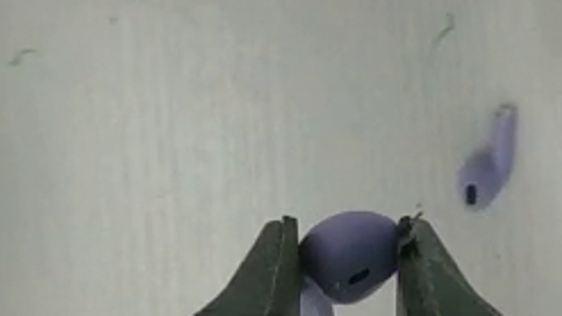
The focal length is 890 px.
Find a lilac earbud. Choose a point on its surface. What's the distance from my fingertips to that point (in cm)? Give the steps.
Where the fingertips would meet: pixel (352, 237), depth ≈ 14.9 cm
Lilac earbud: pixel (488, 167), depth ≈ 27.5 cm
Ahead = object depth - fingertip depth = 27.5 - 14.9 = 12.6 cm
Right of the fingertips ≈ 4.0 cm
Down from the fingertips ≈ -0.8 cm
Straight-line distance = sqrt(ahead^2 + right^2 + down^2) = sqrt(12.6^2 + 4.0^2 + (-0.8)^2) = 13.2 cm
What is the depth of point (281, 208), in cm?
29.0
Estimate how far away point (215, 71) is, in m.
0.283
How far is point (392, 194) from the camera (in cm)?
28.4
